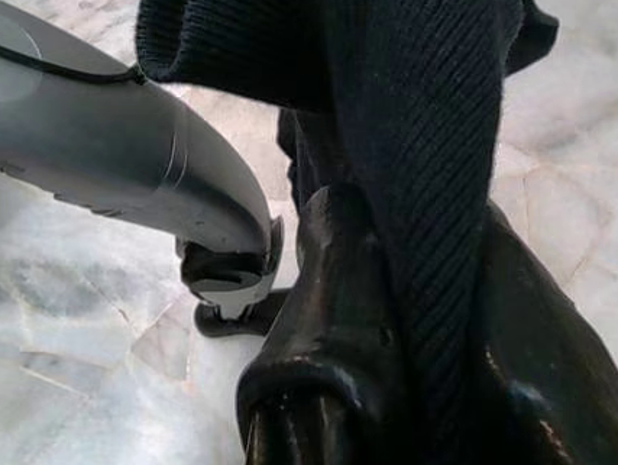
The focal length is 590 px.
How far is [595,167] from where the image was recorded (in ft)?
3.233

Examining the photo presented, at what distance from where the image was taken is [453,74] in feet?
0.201

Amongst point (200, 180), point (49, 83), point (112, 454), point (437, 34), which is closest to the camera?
point (437, 34)

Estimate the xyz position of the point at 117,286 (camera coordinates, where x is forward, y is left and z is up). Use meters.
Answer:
(0.953, 0.302, -0.083)

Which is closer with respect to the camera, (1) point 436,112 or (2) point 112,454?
(1) point 436,112

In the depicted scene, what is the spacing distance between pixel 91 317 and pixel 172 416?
204 millimetres

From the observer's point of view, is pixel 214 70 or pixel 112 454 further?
pixel 112 454

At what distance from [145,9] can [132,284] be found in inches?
35.86

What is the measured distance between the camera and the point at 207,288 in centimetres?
56.7

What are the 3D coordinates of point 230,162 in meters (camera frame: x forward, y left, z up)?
(0.441, 0.059, 0.053)

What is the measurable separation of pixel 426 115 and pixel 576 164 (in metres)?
1.040

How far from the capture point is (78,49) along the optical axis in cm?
32.2

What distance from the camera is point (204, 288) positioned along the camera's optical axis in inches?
22.30

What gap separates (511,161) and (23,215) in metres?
0.844

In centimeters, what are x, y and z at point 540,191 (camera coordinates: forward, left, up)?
(97.5, -39.7, 7.0)

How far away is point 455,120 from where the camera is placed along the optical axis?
62mm

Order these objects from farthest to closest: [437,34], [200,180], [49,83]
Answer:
[200,180]
[49,83]
[437,34]

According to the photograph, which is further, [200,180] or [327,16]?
[200,180]

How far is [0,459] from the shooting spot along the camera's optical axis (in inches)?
34.24

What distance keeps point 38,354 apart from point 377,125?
97.0 cm

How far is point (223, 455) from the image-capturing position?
84.2cm

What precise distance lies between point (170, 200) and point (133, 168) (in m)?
0.043

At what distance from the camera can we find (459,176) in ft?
0.202
